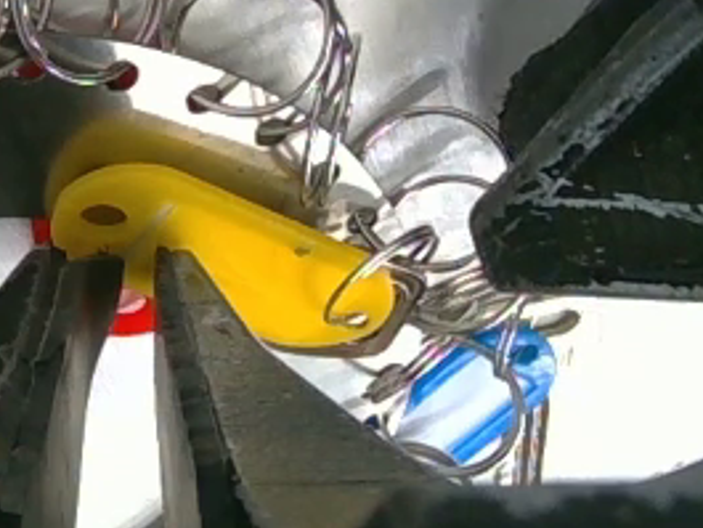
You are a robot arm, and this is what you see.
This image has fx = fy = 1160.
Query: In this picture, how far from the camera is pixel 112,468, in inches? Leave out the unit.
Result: 7.4
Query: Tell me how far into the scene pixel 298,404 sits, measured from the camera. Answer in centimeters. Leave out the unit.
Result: 9.5
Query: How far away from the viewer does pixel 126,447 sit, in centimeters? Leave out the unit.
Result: 18.6
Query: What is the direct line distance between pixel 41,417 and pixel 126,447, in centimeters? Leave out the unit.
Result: 9.9
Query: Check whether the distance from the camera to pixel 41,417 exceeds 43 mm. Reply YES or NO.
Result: YES
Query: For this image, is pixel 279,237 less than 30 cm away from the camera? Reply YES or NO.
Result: YES
